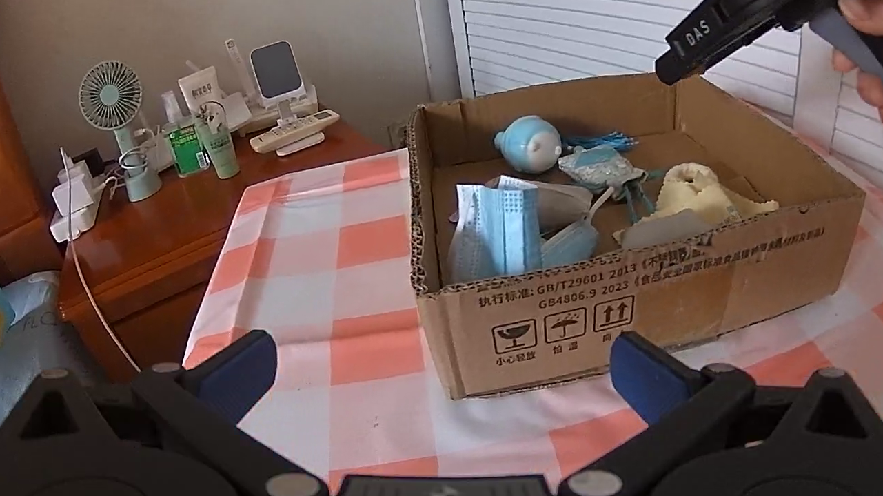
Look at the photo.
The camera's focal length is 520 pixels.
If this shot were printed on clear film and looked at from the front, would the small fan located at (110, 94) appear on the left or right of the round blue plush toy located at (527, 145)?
left
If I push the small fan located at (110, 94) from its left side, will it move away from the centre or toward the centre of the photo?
toward the centre
